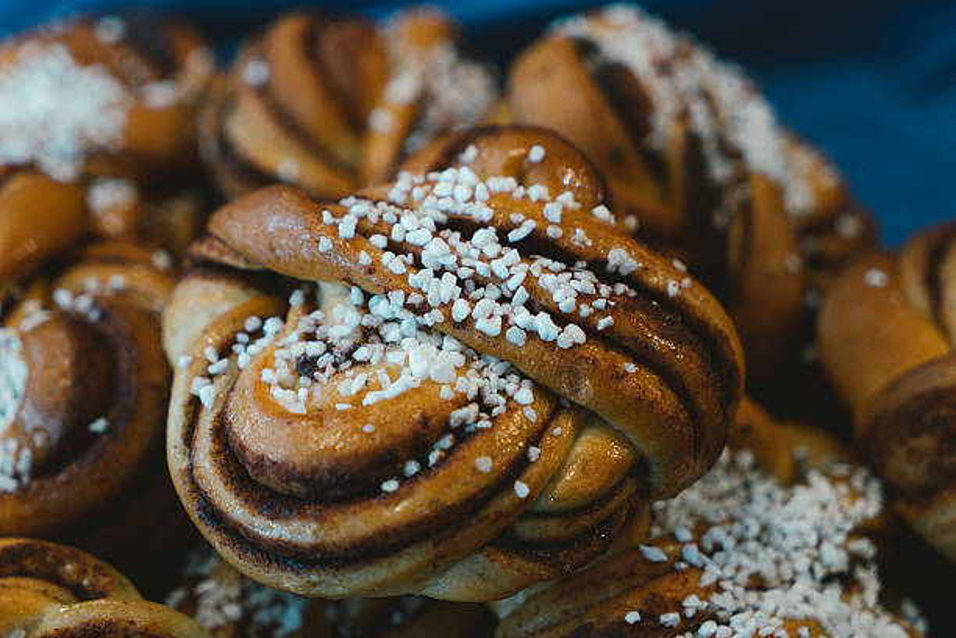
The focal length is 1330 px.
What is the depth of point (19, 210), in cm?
29.9
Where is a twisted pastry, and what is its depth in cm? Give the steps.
Location: (436, 376)
Edge pixels: (169, 418), (731, 333)
Span in the image = √((731 - 169)² + (418 - 333)²) = 568 px
Real span ≈ 10.0 cm
Distance = focal length × real span / span in the image = 1330 × 10.0 / 568 = 23.4 cm
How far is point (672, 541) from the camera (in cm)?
25.8
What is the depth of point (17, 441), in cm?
26.3
